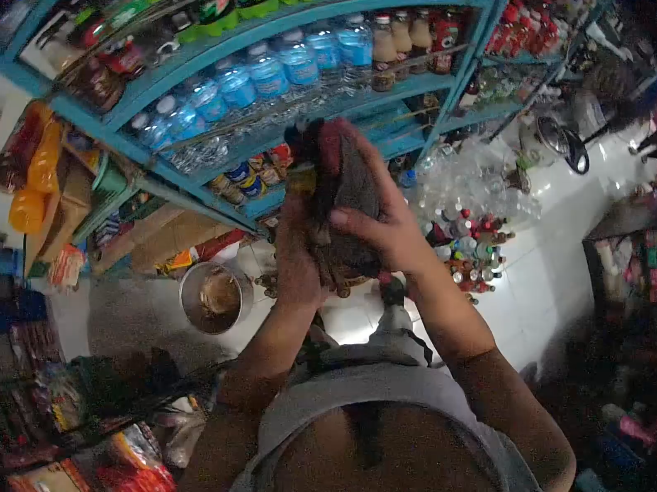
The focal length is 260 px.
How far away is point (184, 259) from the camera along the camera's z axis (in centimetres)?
110.8

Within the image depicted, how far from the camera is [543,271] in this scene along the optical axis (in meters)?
1.073

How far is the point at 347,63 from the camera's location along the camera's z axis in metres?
0.403

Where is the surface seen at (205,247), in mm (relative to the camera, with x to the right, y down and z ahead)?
(-615, 8, 1171)

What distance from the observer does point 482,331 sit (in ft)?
0.797

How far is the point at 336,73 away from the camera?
0.420 meters

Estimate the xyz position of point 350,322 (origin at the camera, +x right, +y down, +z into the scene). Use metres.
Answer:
(0.106, 0.357, 1.160)

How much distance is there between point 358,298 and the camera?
1119 millimetres

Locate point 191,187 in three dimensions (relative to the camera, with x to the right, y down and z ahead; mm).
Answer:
(-315, -139, 520)

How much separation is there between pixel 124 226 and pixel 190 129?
1.615 feet

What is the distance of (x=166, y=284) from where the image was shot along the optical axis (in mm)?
1084

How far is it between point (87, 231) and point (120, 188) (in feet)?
0.594

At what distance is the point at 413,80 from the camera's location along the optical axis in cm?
48.7

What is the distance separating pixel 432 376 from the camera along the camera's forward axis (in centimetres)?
22.2
